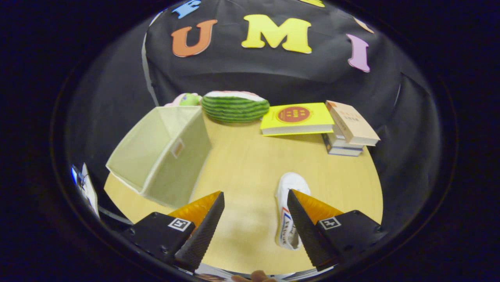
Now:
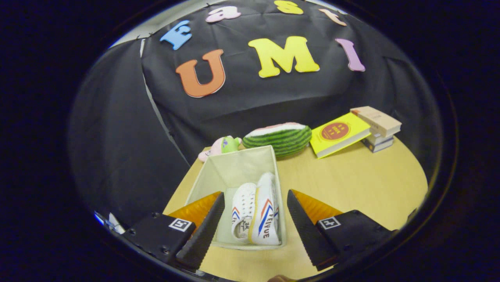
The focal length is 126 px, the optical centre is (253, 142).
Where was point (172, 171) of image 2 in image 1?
hidden
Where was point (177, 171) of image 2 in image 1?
hidden
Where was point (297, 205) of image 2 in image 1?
on the gripper
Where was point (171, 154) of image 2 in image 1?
hidden
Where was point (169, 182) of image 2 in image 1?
hidden
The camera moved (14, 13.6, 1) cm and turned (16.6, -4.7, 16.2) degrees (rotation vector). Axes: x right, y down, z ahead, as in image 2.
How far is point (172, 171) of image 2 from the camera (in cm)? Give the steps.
In image 1: hidden, so can't triangulate
Estimated depth ≈ 82.5 cm
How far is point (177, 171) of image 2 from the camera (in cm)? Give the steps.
In image 1: hidden, so can't triangulate
Estimated depth ≈ 87.0 cm
